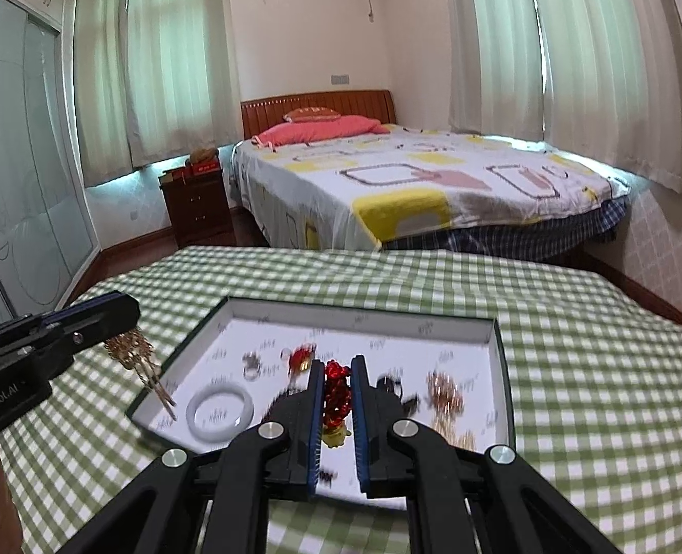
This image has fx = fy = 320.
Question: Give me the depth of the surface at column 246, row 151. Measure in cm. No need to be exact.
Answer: The camera is 189cm from the surface at column 246, row 151.

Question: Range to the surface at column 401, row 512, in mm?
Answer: Maybe 159mm.

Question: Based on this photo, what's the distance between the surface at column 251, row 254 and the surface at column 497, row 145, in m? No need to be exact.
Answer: I get 1.47m.

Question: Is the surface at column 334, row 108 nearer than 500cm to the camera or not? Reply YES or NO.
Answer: YES

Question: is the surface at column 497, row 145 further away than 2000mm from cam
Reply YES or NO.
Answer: NO

